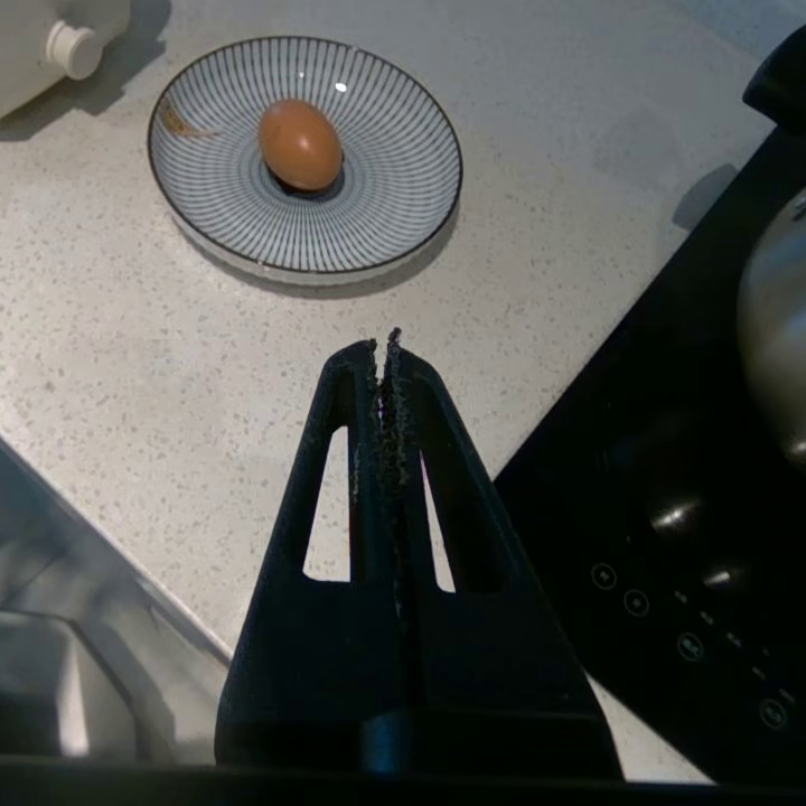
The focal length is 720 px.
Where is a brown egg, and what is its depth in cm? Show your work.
Pixel: (301, 152)
Edge pixels: (265, 111), (333, 179)
Span in the image = √((333 - 265)² + (179 - 111)²) = 96 px
Real span ≈ 5.4 cm
Depth = focal length · real span / span in the image = 720 · 5.4 / 96 = 40.5 cm
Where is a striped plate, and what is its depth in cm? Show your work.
Pixel: (327, 239)
Edge pixels: (150, 160), (460, 160)
Span in the image = 460 - 150 = 310 px
Real span ≈ 18.2 cm
Depth = focal length · real span / span in the image = 720 · 18.2 / 310 = 42.3 cm
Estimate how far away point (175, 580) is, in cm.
32.8
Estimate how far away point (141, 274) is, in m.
0.40
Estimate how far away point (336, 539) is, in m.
0.35
